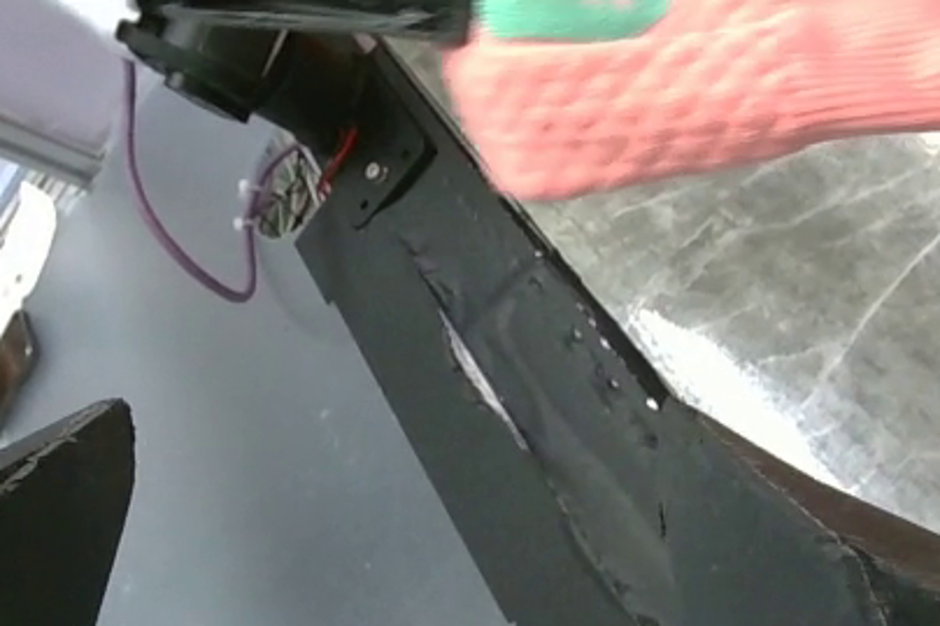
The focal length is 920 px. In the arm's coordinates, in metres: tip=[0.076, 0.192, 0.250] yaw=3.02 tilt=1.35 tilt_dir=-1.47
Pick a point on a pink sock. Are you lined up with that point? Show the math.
Pink sock: pixel (696, 8)
Spot straight below the gripper: (908, 551)
Error right in the image ≈ 0.037 m, after correcting for the viewing angle (in raw pixels, the point is left of the landing spot)
Error up in the image ≈ 0.095 m
Image right, in the arm's axes = (cos(yaw), sin(yaw)) = (cos(3.02), sin(3.02)) = (-0.993, 0.121)
Image up, in the arm's axes = (-sin(yaw), cos(yaw)) = (-0.121, -0.993)
Move = error right * image right + error up * image up = 0.037 * (-0.993, 0.121) + 0.095 * (-0.121, -0.993) = (-0.048, -0.090) m
New position = tip + move = (0.076, 0.192) + (-0.048, -0.090) = (0.028, 0.102) m
Length of the move = sqrt((-0.048)^2 + (-0.090)^2) = 0.102 m
Lined up (within 0.02 m)? 0.102 >= 0.02, so no
